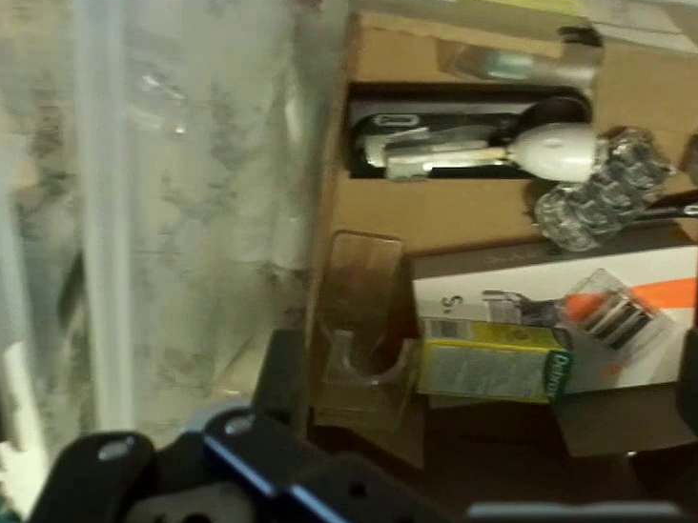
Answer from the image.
1. Compute the depth of pixel <286, 148> in camera coordinates. I need it in cm.
It's roughly 45.3 centimeters from the lens.
2. Find the small yellow-and-green carton. Give the pixel, then the depth in cm.
<492, 360>, 48.1 centimeters
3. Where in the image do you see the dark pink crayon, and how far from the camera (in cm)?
I don't see any dark pink crayon in this image.
4. What's the 3D distance pixel <340, 119> to pixel <318, 73>? I need it in cm.
About 4.8 centimeters, straight-line.
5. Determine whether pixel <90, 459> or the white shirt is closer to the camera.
This image doesn't seem to have a white shirt in it.
